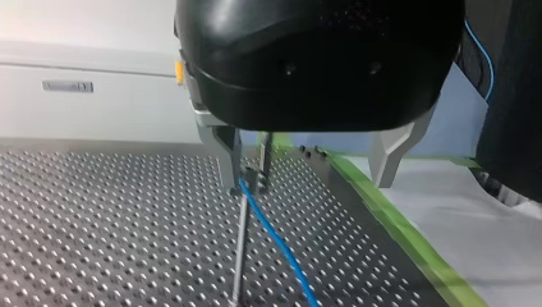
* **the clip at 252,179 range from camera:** 29 centimetres
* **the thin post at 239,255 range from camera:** 31 centimetres
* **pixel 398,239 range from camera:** 46 centimetres
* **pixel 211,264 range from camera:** 38 centimetres
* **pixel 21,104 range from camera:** 99 centimetres
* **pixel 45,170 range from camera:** 51 centimetres
